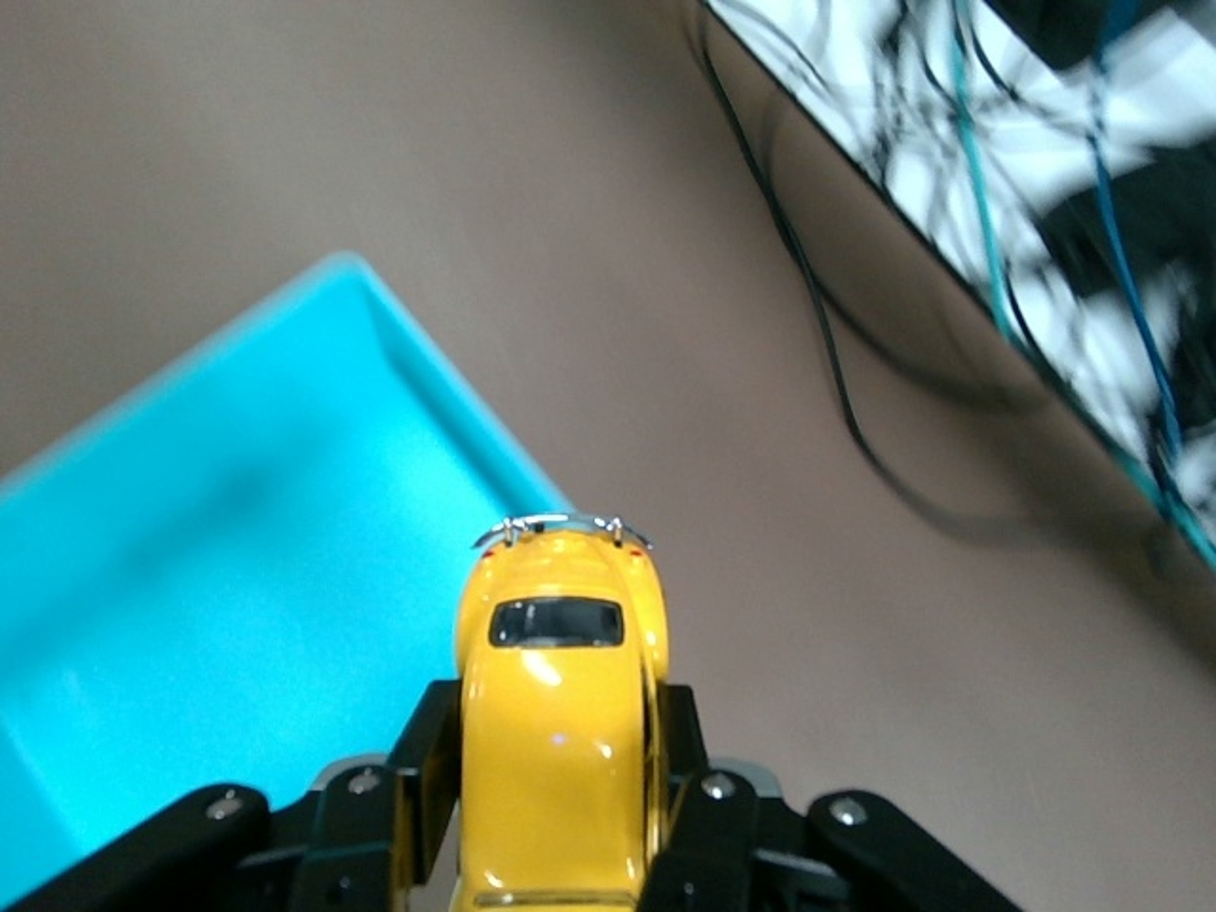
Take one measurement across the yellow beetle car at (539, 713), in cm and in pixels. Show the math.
True size ≈ 3.7 cm
Edges: (460, 712), (660, 716)
Size in the image = sqrt((660 - 460)^2 + (716 - 712)^2) = 200 px
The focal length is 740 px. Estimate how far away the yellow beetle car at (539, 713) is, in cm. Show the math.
Depth = focal length * true size / size in the image = 740 * 3.7 / 200 = 13.7 cm
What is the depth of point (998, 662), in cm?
43.7
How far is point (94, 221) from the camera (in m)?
0.483
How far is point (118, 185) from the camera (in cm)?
49.0
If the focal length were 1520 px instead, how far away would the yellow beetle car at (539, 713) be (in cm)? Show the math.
Depth = focal length * true size / size in the image = 1520 * 3.7 / 200 = 28.1 cm
